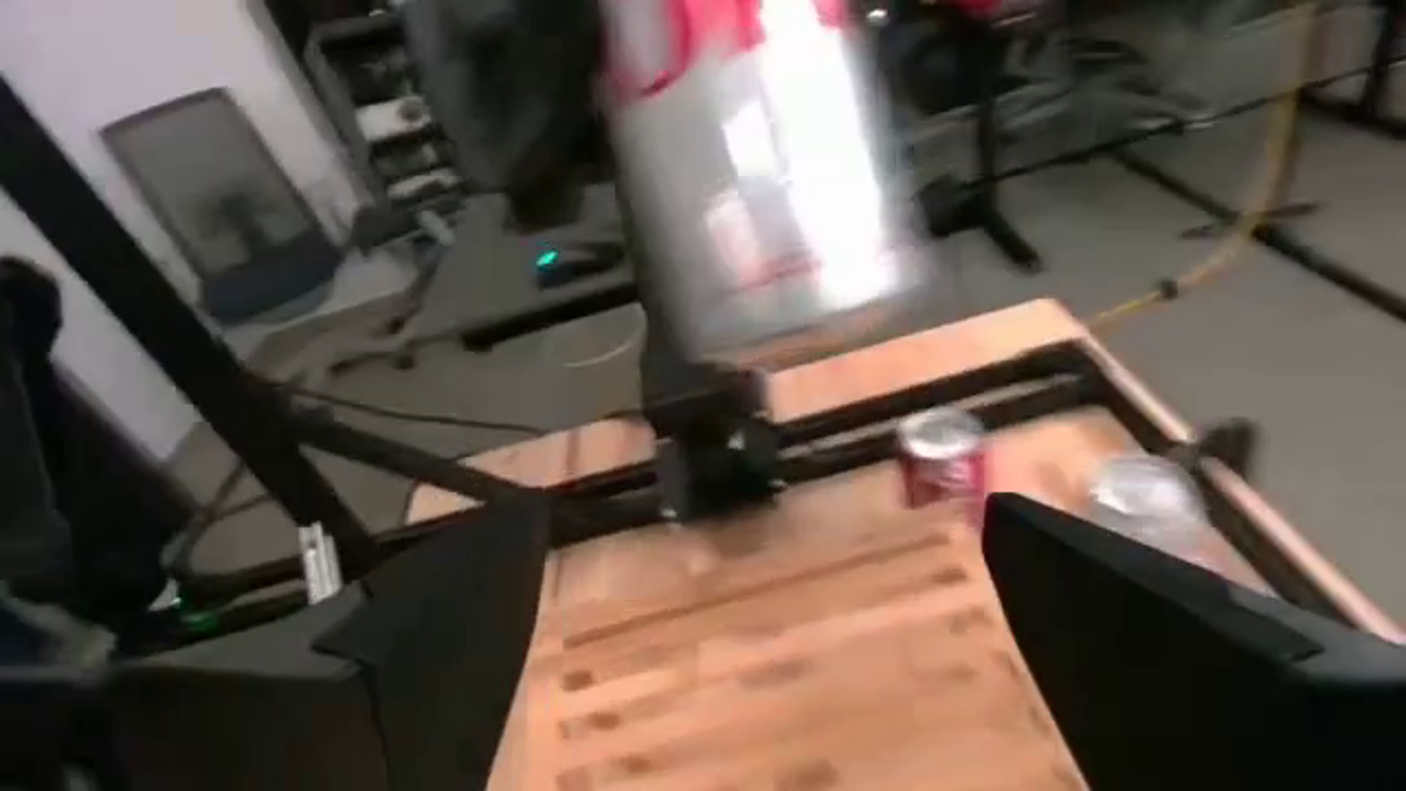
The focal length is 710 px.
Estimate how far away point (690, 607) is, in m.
0.394
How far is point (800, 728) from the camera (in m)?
0.326
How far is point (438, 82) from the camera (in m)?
0.219
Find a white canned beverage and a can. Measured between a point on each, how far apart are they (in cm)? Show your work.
White canned beverage: at (750, 132), depth ≈ 16.9 cm
Can: at (939, 436), depth ≈ 51.6 cm
Offset across the image ≈ 17.9 cm
Depth offset = 51.6 − 16.9 = 34.7 cm
Total distance = √(offset across the image² + depth offset²) = √(17.9² + 34.7²) = 39.0 cm
